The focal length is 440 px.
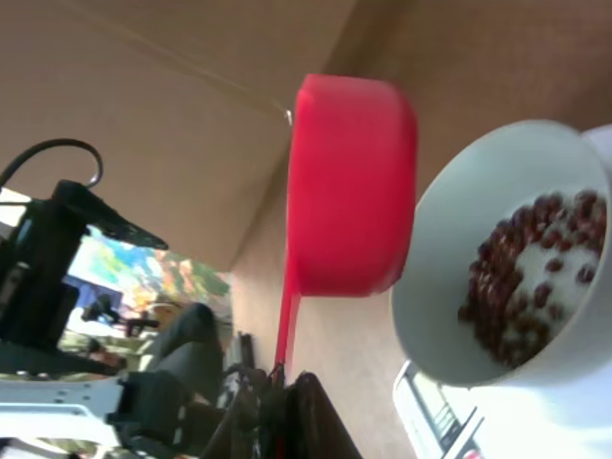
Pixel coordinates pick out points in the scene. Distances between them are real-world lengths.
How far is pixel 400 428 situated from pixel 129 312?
7.521 feet

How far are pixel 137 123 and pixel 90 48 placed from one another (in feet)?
0.54

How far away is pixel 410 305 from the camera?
0.24 metres

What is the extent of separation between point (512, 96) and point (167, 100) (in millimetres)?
749

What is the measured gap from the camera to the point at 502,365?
21.1 centimetres

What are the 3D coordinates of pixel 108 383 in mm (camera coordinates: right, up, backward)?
(-225, -175, -495)

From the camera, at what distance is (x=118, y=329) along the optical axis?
2.19 m

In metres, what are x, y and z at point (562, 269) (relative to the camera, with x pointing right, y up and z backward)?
(0.116, -0.018, -0.203)

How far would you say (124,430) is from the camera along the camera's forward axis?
0.47 m

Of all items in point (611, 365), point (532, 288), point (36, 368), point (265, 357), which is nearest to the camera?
point (611, 365)

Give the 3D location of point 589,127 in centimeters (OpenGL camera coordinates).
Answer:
(17.2, 6.2, -27.4)

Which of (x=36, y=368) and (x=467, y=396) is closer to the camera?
(x=467, y=396)

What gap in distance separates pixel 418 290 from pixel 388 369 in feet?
0.48

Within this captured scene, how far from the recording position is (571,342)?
148 mm

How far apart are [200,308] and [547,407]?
200.9 cm

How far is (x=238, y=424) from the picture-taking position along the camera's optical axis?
6.8 centimetres

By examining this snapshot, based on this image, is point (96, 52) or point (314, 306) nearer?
point (314, 306)

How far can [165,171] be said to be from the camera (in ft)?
3.22

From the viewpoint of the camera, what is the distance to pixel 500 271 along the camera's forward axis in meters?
0.23

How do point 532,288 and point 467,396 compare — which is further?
point 467,396

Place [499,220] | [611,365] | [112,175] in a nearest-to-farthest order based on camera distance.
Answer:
1. [611,365]
2. [499,220]
3. [112,175]

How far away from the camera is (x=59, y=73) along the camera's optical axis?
0.86 meters

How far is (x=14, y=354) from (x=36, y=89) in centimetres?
77.0
